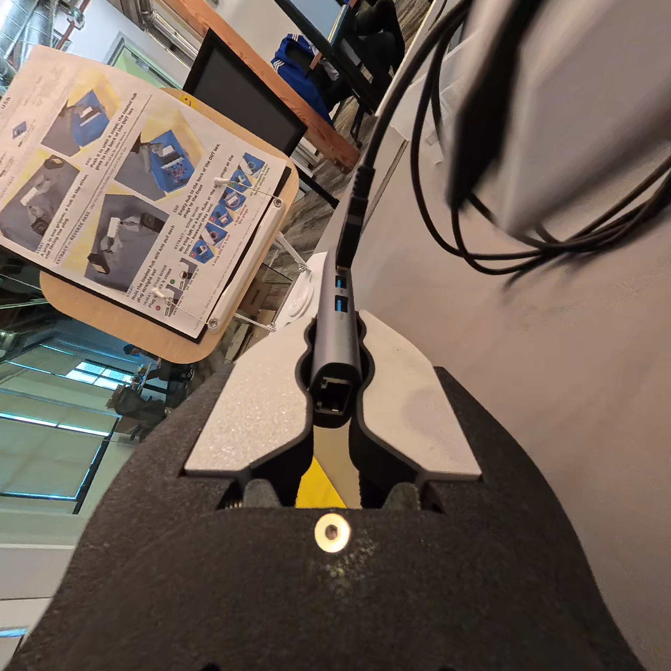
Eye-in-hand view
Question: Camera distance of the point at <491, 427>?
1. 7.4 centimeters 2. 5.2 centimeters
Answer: 1

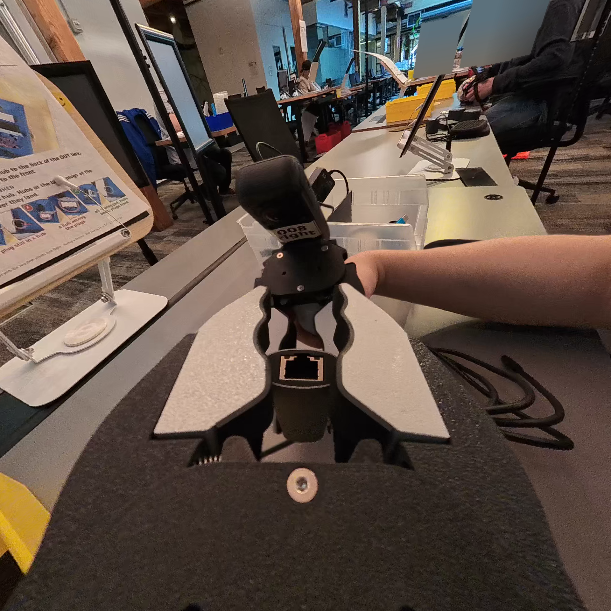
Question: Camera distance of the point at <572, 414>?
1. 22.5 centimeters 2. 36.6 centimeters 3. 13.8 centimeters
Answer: 1

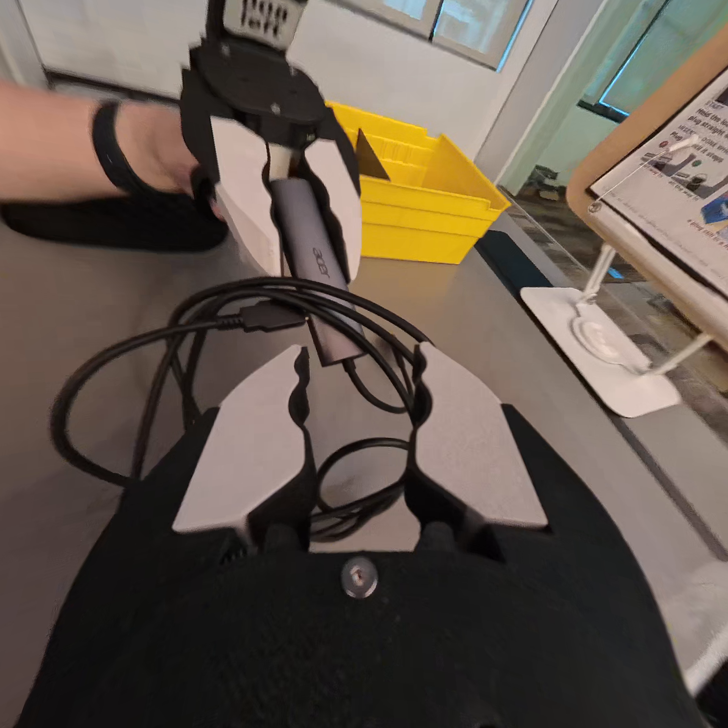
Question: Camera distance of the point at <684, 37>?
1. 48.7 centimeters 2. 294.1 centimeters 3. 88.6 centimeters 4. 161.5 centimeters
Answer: 2

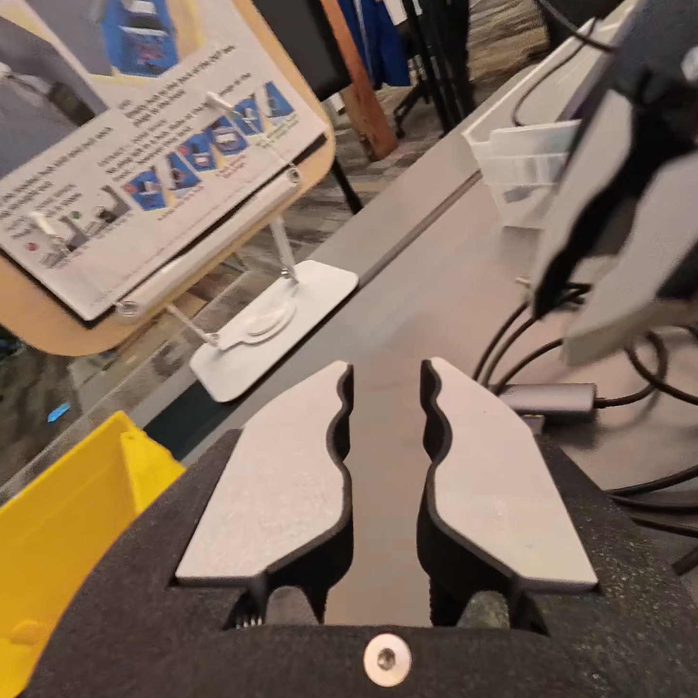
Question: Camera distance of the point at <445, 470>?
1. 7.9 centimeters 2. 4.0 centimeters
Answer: 1

